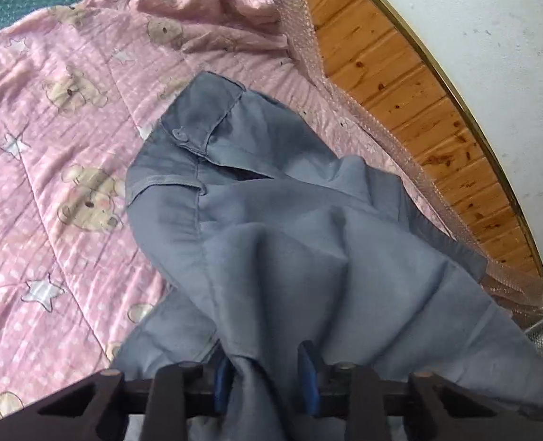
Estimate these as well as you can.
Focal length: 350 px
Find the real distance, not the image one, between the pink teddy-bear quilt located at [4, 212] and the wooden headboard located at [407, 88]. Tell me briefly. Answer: It's about 71.6 centimeters.
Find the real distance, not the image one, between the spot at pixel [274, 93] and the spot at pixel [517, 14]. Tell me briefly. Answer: It's about 51.6 centimeters.
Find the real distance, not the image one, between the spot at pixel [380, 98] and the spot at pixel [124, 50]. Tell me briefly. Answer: It's about 52.8 centimeters.
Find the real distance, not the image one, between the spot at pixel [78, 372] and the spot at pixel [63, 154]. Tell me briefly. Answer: It's about 16.9 centimeters.
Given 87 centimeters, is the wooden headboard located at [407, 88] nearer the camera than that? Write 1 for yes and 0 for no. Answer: 1
